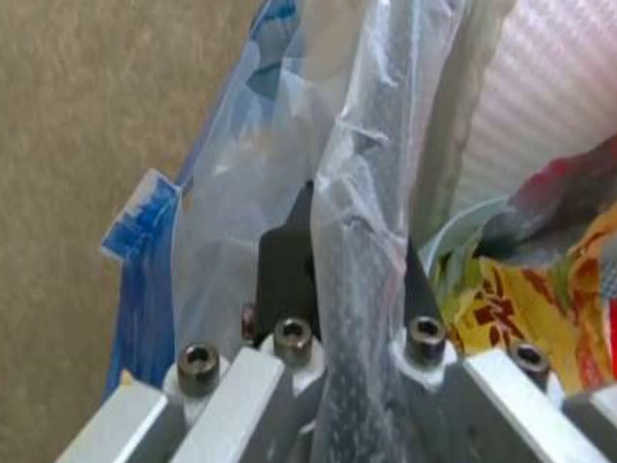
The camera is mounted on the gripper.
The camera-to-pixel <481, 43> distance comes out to 0.14 m.
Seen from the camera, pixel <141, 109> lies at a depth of 0.45 m.
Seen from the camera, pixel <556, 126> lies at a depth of 0.17 m.
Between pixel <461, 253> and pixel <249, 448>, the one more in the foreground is pixel <249, 448>.
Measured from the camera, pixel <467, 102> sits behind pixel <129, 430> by 0.07 m.
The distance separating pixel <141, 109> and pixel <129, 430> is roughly 0.41 m.
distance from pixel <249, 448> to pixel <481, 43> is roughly 0.11 m
